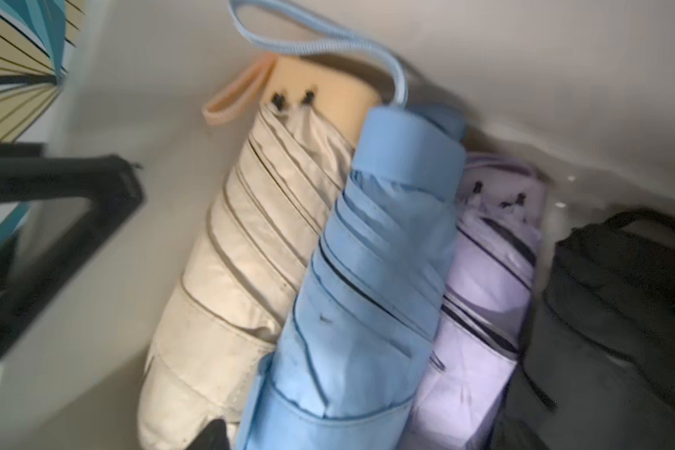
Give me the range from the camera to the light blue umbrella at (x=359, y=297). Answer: About 5 inches.
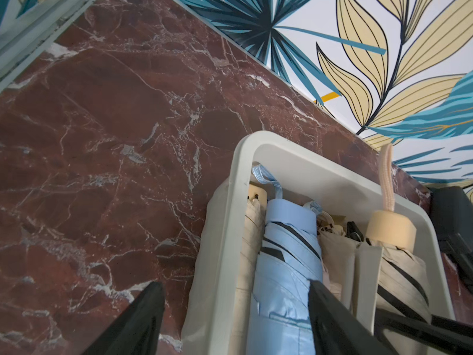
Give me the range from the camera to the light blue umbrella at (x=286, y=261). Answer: About 6 inches.
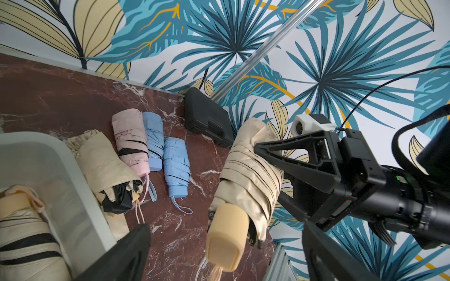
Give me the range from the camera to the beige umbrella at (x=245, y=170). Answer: About 6 inches.
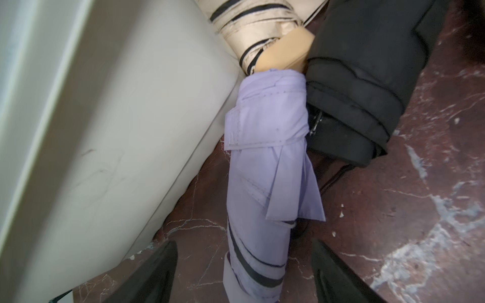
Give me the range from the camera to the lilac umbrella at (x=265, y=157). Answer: About 4 inches.
